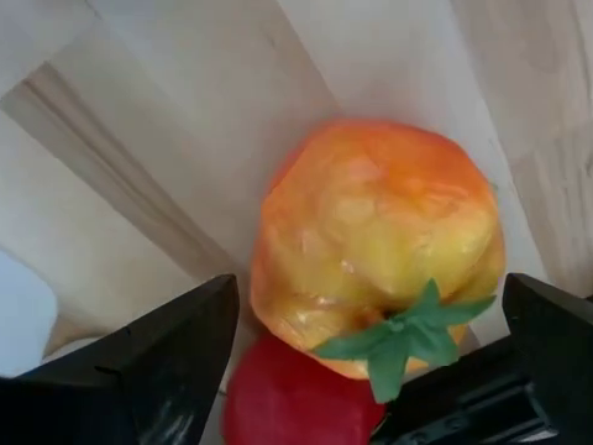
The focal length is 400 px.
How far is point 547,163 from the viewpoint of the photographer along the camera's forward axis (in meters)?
0.156

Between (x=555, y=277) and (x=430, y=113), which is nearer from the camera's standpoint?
(x=430, y=113)

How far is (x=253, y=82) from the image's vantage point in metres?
0.132

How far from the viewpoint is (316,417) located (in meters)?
0.158

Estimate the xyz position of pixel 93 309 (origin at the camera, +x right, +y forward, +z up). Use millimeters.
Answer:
(-88, 182, -38)

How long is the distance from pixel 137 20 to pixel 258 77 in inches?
1.46

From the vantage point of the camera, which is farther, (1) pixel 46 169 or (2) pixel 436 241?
(1) pixel 46 169

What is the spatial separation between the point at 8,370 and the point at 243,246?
0.128 meters

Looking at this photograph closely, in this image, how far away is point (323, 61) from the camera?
0.129 metres

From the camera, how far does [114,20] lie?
0.120m

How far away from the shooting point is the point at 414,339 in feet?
0.376

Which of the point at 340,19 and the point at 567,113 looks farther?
the point at 567,113

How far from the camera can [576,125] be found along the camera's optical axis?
14.7 centimetres

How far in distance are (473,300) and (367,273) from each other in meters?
0.037

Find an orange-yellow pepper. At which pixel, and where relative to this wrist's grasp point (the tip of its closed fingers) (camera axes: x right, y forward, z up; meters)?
(381, 252), offset (0.002, -0.001, 0.011)

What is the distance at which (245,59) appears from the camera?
12.7 cm

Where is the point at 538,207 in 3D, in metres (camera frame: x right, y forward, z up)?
(0.108, 0.168, 0.007)

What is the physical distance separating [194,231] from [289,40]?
81 mm
